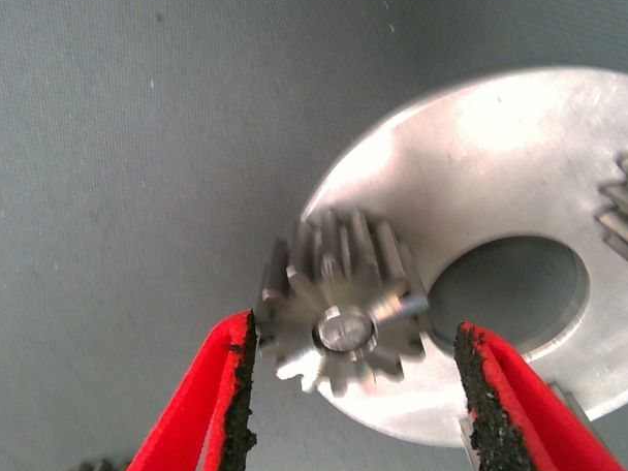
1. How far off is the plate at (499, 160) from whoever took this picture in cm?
10.3 centimetres.
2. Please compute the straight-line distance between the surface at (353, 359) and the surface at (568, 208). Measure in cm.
7.5 centimetres.
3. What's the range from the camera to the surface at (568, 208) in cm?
11.2 centimetres.
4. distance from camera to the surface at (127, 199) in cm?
12.0 centimetres.
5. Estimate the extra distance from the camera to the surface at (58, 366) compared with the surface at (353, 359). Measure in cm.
5.9 centimetres.
